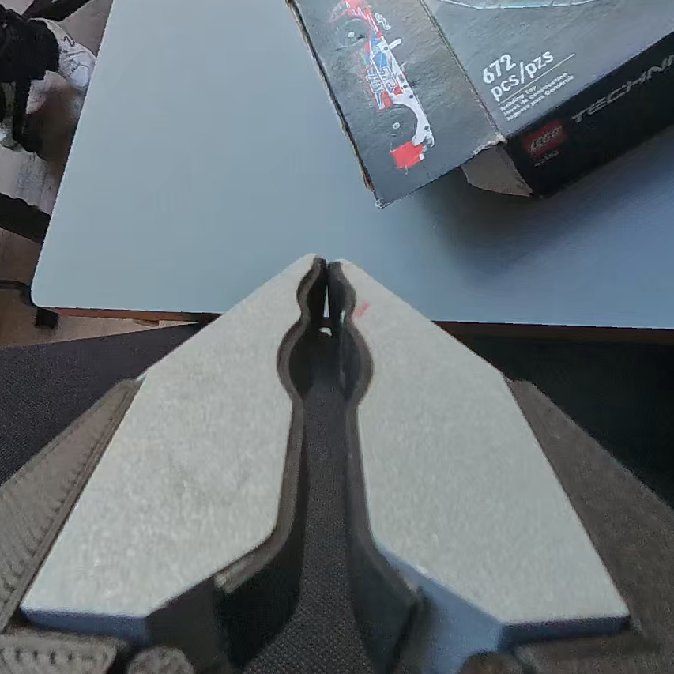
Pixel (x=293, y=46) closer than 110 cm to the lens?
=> Yes
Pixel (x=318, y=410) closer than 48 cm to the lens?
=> Yes
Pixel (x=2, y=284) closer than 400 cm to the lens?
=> Yes
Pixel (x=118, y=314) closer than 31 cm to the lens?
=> No
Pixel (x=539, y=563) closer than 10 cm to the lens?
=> Yes
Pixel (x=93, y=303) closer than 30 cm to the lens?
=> No
